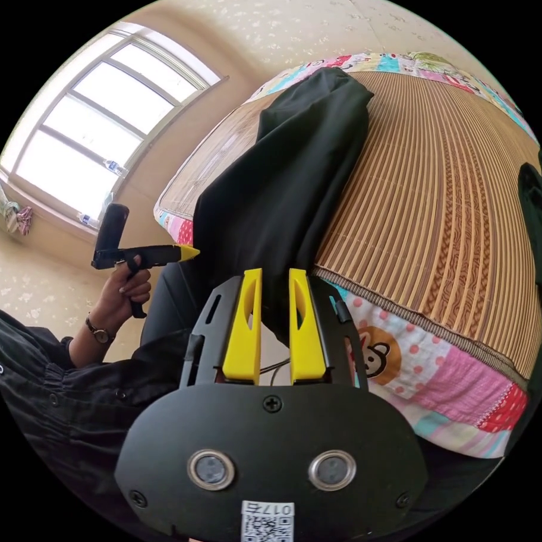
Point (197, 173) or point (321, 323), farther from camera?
point (197, 173)
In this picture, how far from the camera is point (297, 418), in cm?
3.8
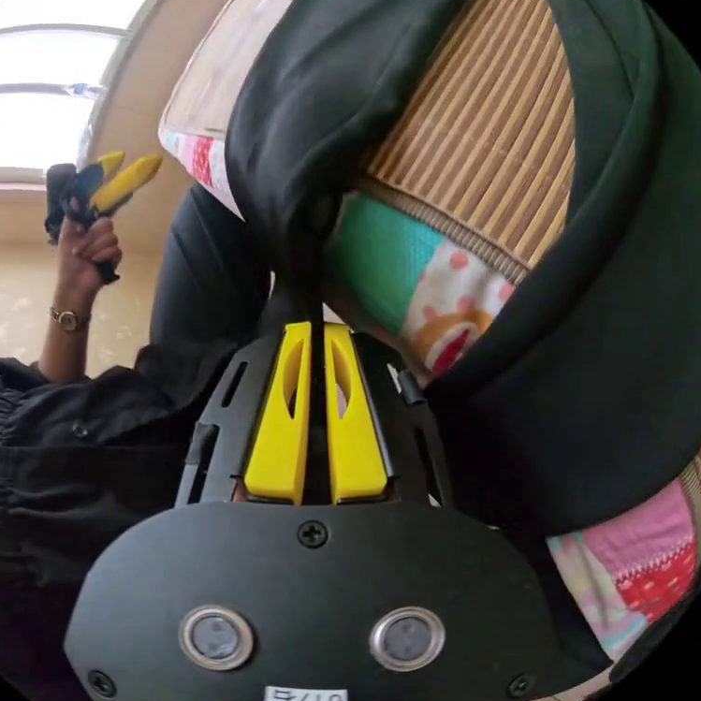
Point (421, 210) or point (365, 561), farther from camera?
point (421, 210)
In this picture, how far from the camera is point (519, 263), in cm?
8.3
